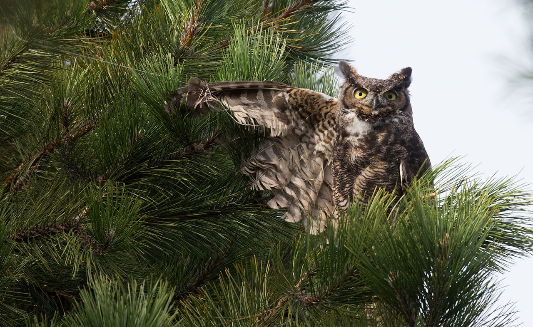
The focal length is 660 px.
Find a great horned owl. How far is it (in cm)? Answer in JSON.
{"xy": [320, 138], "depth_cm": 124.3}
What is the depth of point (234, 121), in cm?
112.5
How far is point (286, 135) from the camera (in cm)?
121.6
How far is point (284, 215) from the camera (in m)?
1.22
